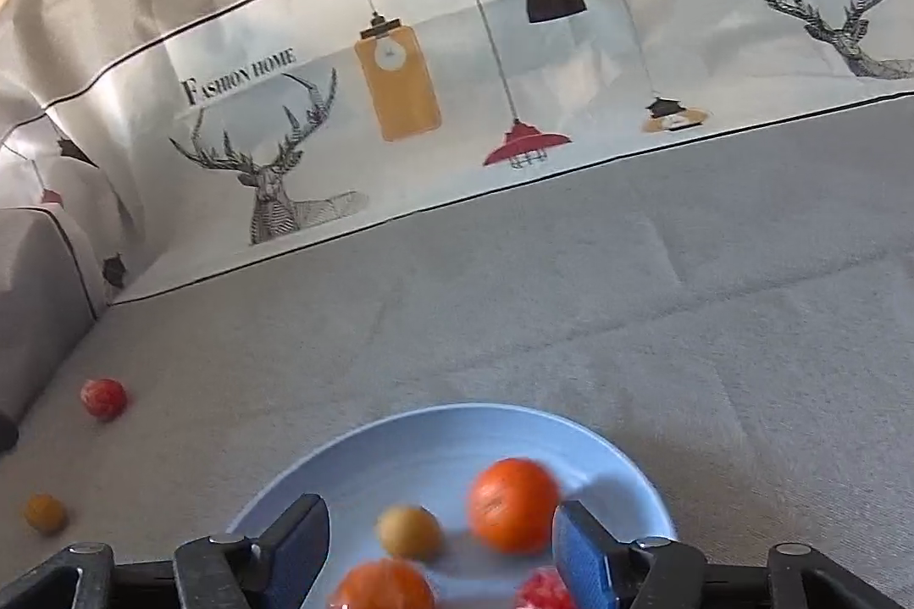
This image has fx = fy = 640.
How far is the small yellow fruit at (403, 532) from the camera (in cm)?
26.6
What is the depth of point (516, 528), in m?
0.237
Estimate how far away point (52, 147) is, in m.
0.595
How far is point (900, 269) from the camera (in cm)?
29.2
